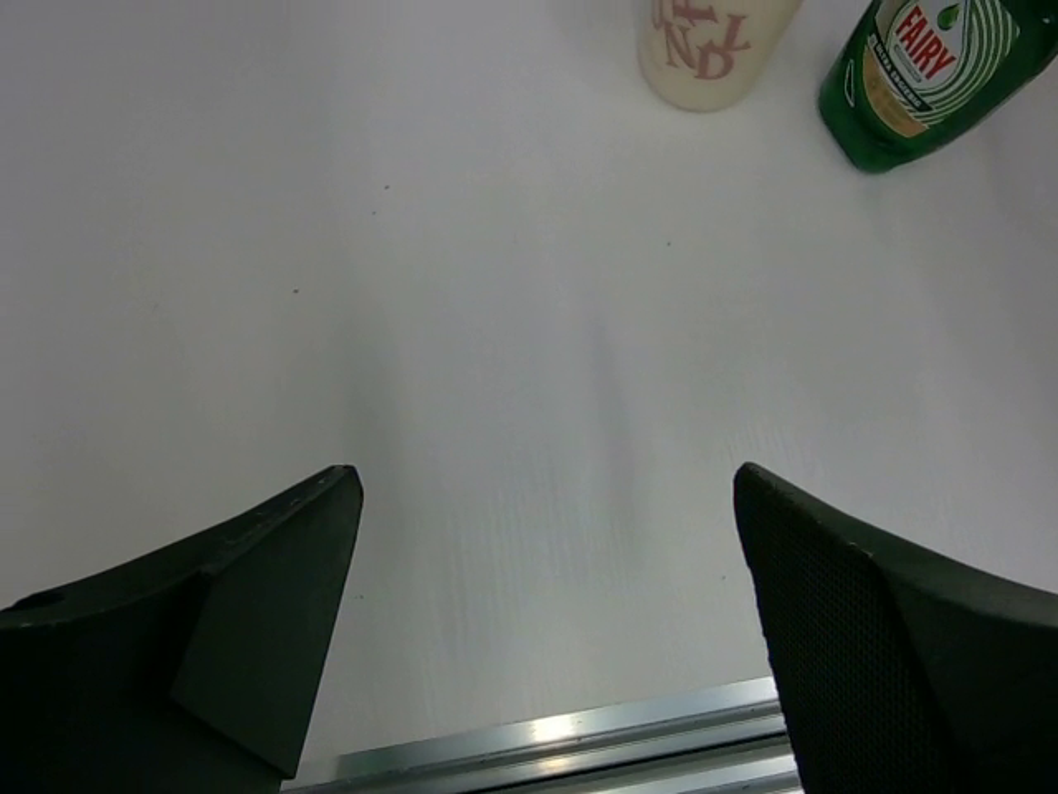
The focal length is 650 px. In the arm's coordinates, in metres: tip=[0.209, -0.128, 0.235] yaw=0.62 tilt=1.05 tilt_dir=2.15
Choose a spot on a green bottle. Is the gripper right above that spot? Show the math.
Green bottle: pixel (923, 66)
Spot straight below the gripper: (519, 502)
Gap right in the image ≈ 0.204 m
Gap up in the image ≈ 0.218 m
Image right, in the arm's axes = (cos(yaw), sin(yaw)) = (cos(0.62), sin(0.62)) = (0.814, 0.581)
Image up, in the arm's axes = (-sin(yaw), cos(yaw)) = (-0.581, 0.814)
Move = gap right × image right + gap up × image up = 0.204 × (0.814, 0.581) + 0.218 × (-0.581, 0.814) = (0.039, 0.296) m
Target = tip + move = (0.209, -0.128) + (0.039, 0.296) = (0.248, 0.168) m
Distance to move = √(0.039² + 0.296²) = 0.299 m
Lined up (within 0.02 m)? 0.299 ≥ 0.02, so no
